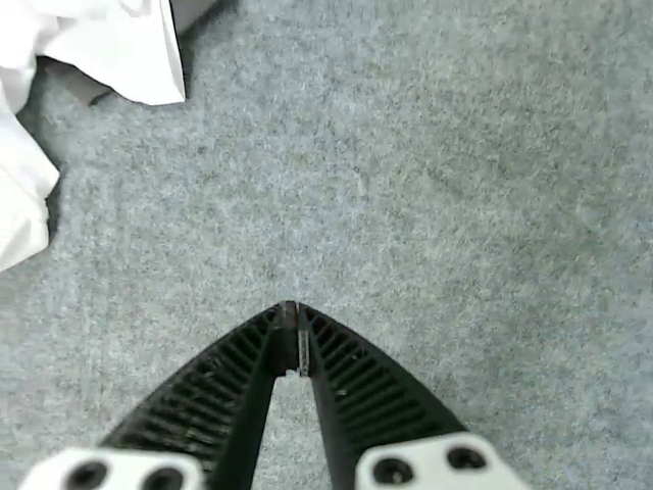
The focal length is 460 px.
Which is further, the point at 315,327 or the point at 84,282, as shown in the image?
the point at 84,282

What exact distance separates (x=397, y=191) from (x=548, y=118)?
8.4 cm

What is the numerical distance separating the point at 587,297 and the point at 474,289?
2.41 inches

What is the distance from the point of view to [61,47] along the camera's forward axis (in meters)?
0.207

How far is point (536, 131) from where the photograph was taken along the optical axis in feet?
0.778

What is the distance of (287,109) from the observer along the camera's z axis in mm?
228

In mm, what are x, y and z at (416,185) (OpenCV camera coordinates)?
(53, -28, 238)

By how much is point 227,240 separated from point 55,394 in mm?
126

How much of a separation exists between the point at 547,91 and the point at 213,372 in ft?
0.719

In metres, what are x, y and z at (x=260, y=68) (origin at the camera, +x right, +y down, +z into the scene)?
(-0.026, -0.082, 0.224)

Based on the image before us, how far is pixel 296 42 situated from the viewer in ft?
0.733

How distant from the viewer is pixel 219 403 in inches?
3.53

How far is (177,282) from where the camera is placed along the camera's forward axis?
24.1 centimetres

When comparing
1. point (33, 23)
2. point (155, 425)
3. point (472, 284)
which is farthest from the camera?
point (472, 284)

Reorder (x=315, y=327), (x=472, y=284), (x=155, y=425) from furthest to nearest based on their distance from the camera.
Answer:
1. (x=472, y=284)
2. (x=315, y=327)
3. (x=155, y=425)

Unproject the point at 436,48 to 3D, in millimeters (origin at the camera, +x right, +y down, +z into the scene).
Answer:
(60, -94, 230)

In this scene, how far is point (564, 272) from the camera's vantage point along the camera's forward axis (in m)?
0.248

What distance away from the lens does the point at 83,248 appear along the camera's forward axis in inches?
9.27

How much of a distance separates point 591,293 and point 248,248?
184mm

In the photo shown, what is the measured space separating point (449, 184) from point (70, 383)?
0.742 feet

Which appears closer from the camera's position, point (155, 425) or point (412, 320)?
point (155, 425)

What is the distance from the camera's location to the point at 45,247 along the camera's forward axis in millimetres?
235

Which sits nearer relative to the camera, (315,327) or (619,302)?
(315,327)
